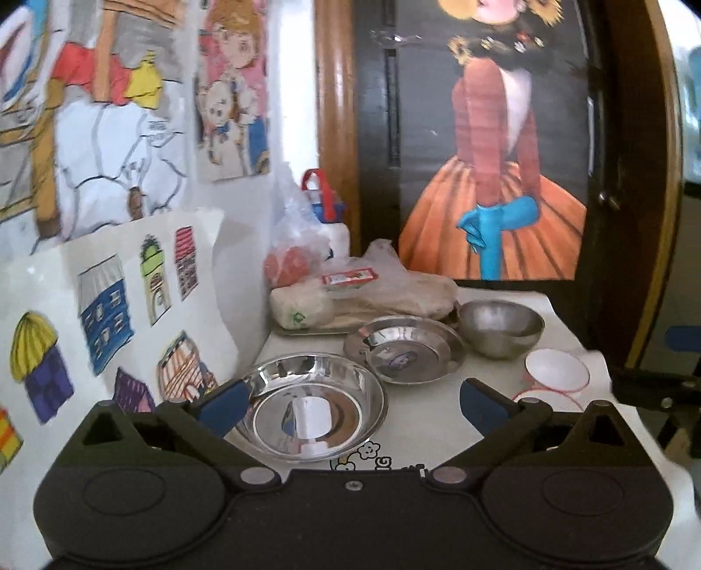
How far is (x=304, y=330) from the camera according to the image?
18.98 inches

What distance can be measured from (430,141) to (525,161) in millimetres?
283

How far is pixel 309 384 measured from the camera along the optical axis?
352 millimetres

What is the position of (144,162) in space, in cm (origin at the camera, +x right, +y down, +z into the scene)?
(-15.9, -10.6, 19.5)

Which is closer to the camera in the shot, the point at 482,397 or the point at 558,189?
the point at 482,397

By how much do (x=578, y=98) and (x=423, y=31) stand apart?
1.668ft

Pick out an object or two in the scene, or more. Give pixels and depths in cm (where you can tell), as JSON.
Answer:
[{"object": "wide steel plate", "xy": [313, 406], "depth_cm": 33.4}, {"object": "steel bowl", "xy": [502, 327]}]

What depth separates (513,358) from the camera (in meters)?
0.416

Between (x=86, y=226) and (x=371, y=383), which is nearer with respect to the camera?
(x=86, y=226)

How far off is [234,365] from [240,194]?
0.217 m

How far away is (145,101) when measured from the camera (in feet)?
0.587

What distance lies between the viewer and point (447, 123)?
2.437 feet

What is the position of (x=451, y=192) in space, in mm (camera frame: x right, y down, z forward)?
(262, -295, 822)

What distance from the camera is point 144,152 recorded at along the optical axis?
19.3 cm

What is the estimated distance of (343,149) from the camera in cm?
57.7

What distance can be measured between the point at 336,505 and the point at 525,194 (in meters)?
0.970

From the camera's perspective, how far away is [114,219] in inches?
6.76

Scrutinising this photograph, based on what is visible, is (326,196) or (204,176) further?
(326,196)
